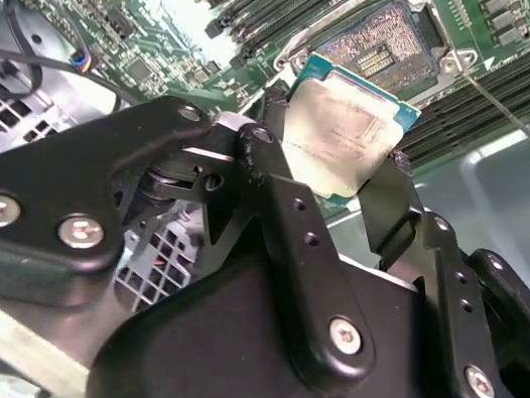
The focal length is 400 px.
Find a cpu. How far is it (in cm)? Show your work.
Position in the image: (351, 133)
Opposite edges: (286, 106), (383, 160)
Size in the image = sqrt((383 - 286)^2 + (160 - 106)^2) = 111 px
True size: about 4.1 cm
Depth = focal length * true size / size in the image = 400 * 4.1 / 111 = 14.8 cm
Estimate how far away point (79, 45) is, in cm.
23.1
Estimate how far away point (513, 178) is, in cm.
23.8
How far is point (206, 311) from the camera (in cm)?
6.2
